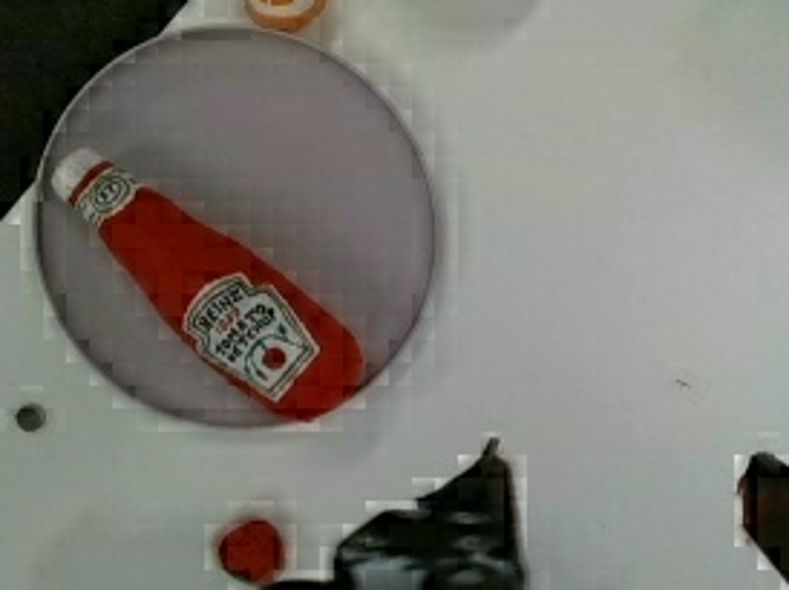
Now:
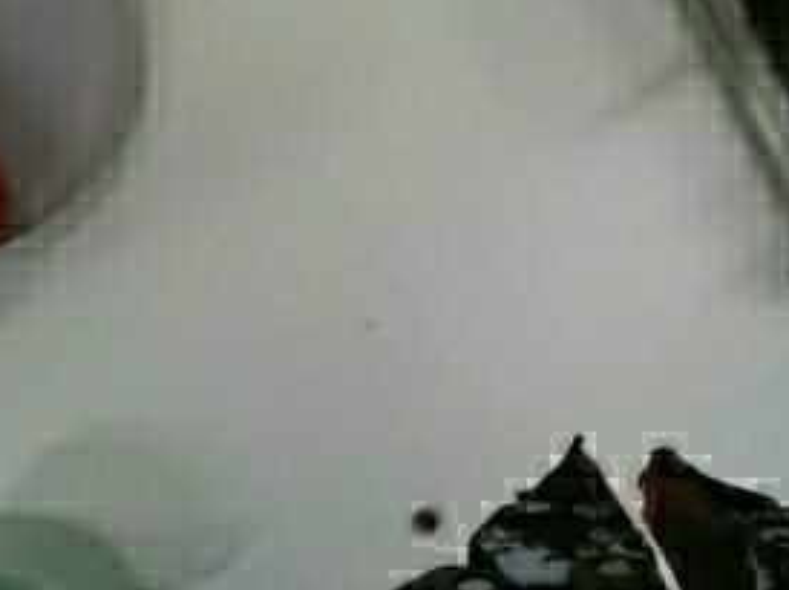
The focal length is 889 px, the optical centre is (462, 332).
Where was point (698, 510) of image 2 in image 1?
on the gripper
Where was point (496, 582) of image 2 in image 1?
on the gripper
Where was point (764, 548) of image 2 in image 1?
on the gripper
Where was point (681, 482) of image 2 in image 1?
on the gripper
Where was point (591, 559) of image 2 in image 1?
on the gripper
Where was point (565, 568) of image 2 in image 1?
on the gripper
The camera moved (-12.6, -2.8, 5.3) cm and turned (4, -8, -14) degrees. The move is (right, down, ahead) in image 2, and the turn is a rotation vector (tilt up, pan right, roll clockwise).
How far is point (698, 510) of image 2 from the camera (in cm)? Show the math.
Same point in image 1: it moves with the camera, so can't triangulate
Depth by eye ~ 14.0 cm
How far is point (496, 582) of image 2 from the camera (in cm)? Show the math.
Same point in image 1: it moves with the camera, so can't triangulate
Depth by eye ~ 10.8 cm
